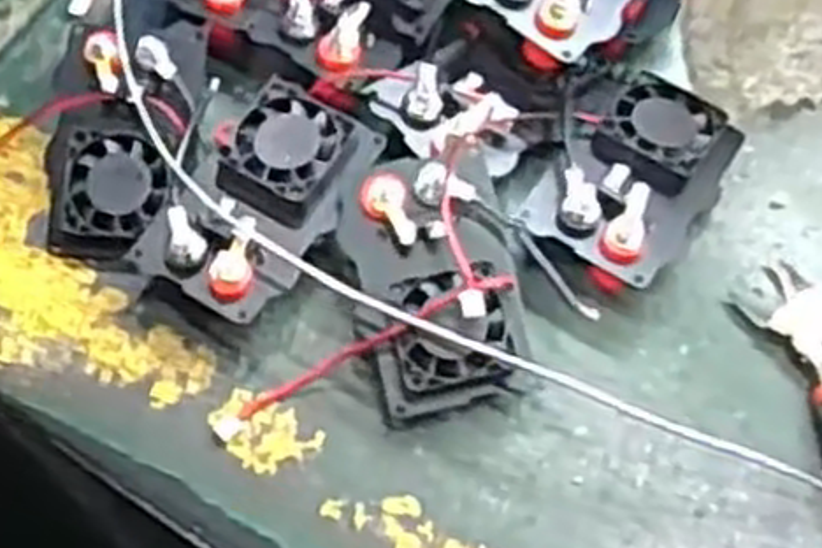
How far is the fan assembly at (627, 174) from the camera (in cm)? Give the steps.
Edge pixels: (684, 88), (569, 298)
True span ≈ 8.9 cm
Apparent span = √((684 − 569)² + (298 − 88)²) = 239 px
Focal length ≈ 1320 px
Depth = focal length × true span / apparent span = 1320 × 8.9 / 239 = 49.2 cm
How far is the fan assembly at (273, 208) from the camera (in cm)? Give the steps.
Edge pixels: (319, 100), (180, 311)
True span ≈ 9.4 cm
Apparent span = √((319 − 180)² + (311 − 100)²) = 253 px
Depth = focal length × true span / apparent span = 1320 × 9.4 / 253 = 49.0 cm
